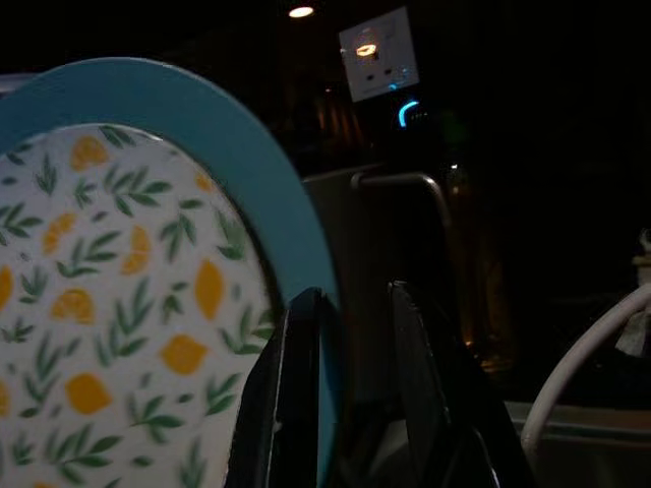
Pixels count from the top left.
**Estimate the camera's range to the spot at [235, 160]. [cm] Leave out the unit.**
13.0

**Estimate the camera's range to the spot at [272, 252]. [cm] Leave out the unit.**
12.3

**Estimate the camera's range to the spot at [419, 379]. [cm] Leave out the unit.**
7.8

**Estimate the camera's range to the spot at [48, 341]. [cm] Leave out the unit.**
14.6

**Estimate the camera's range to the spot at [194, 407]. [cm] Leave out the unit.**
12.8

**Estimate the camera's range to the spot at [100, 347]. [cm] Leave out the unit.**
14.0

